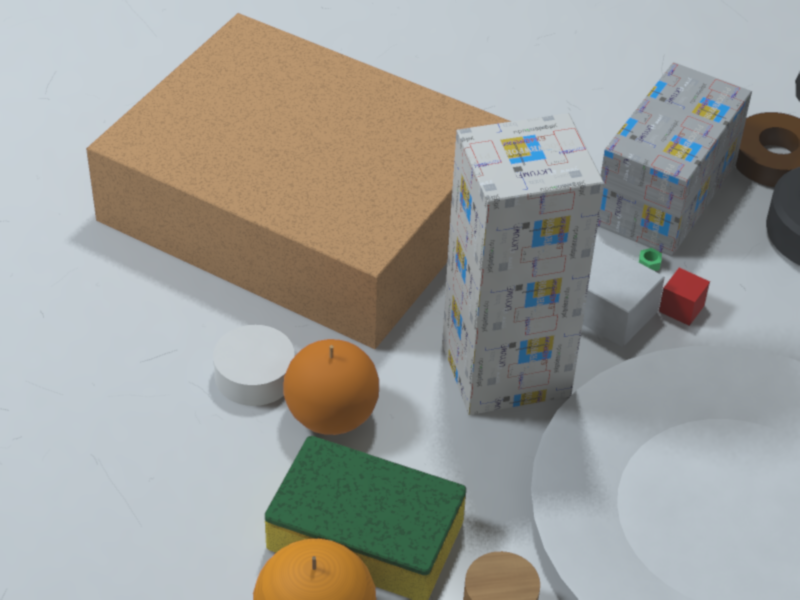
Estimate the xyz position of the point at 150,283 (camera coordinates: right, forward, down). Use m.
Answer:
(-0.181, 1.235, -0.012)

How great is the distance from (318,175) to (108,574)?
0.325 meters

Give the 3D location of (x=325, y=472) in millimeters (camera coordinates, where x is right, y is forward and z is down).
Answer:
(-47, 1074, 109)

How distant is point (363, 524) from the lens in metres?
1.046

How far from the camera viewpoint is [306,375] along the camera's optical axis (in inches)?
43.54

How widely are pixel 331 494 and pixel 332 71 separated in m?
0.375

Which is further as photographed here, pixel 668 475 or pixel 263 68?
pixel 263 68

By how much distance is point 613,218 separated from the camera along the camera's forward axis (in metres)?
1.274

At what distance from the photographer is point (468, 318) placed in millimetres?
1109

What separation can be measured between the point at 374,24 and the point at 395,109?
21.4cm

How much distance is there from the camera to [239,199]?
119.1 centimetres

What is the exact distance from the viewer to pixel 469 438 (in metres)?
1.143

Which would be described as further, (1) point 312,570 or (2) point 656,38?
(2) point 656,38

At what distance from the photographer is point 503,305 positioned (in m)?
1.084

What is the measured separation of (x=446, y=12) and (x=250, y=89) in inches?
10.37

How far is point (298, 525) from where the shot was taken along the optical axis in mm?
1045

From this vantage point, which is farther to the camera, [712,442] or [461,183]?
[712,442]
